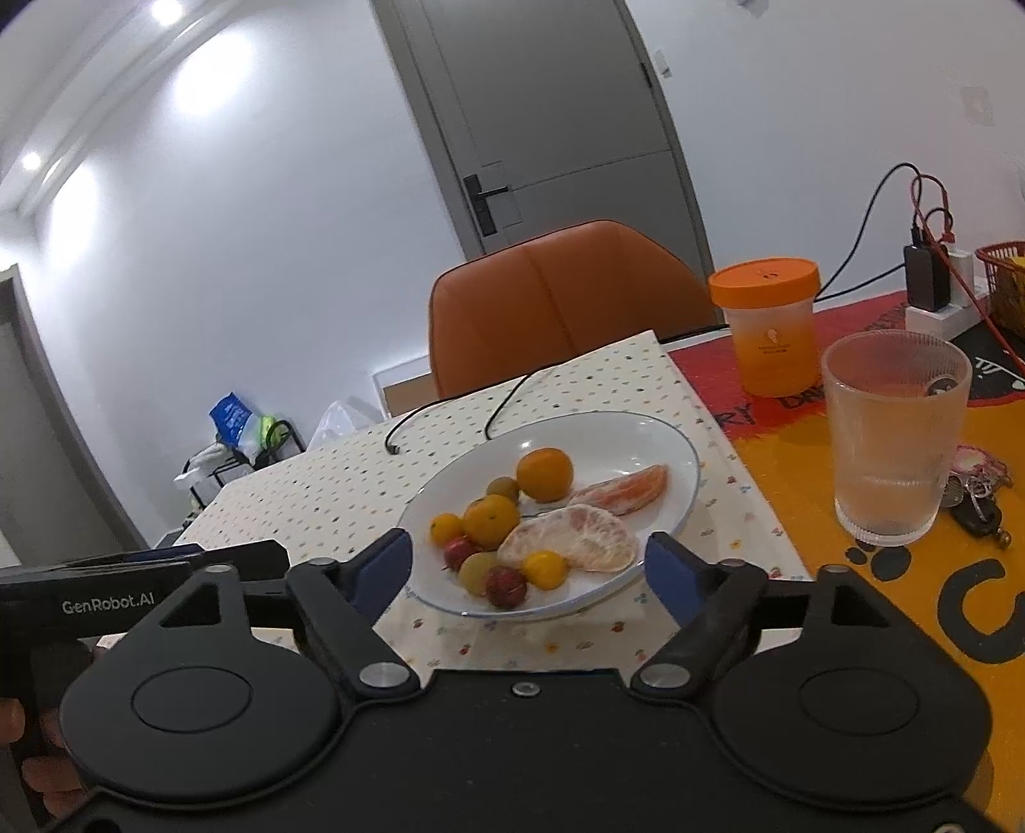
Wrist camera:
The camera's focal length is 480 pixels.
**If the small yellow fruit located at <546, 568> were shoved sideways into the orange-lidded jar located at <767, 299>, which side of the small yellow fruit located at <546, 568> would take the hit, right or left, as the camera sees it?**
right

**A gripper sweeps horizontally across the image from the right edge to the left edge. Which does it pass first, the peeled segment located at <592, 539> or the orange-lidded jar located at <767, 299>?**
the orange-lidded jar

